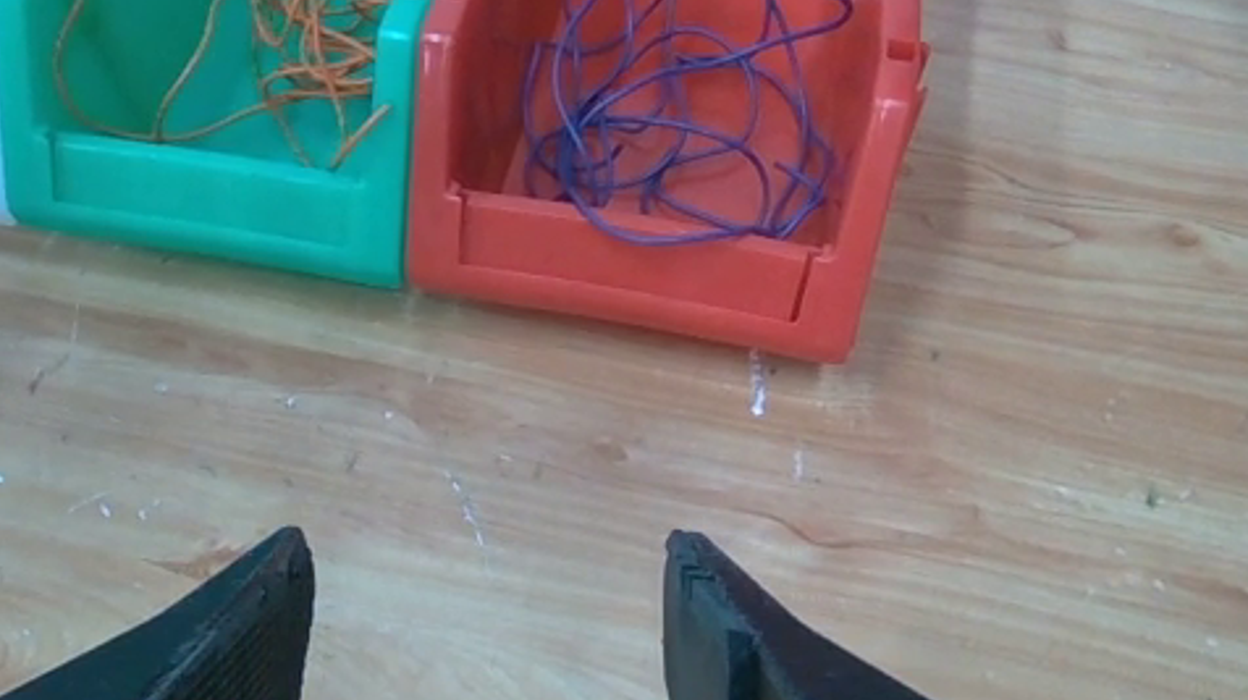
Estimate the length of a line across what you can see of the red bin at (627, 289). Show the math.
True span ≈ 12.0 cm
Opposite edges: (425, 39), (921, 80)
Span in the image = √((921 − 425)² + (80 − 39)²) = 498 px
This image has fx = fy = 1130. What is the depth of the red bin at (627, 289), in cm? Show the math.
Depth = focal length × true span / span in the image = 1130 × 12.0 / 498 = 27.2 cm
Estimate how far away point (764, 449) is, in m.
0.308
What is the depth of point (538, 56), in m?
0.365
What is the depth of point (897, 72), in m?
0.266
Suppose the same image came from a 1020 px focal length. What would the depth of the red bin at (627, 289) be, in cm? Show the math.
Depth = focal length × true span / span in the image = 1020 × 12.0 / 498 = 24.6 cm
